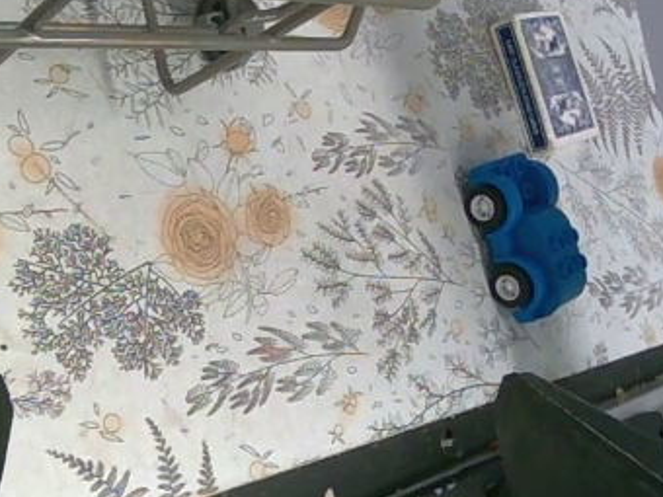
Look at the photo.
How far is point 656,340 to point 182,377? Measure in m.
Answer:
~0.41 metres
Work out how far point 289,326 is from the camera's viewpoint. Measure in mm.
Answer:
About 386 millimetres from the camera.
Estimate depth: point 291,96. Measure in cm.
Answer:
Estimated at 42 centimetres.
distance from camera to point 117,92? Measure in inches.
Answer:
Point 117,92 sits about 14 inches away.
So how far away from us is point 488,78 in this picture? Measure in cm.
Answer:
Approximately 55 centimetres.
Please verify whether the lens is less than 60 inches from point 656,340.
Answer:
Yes
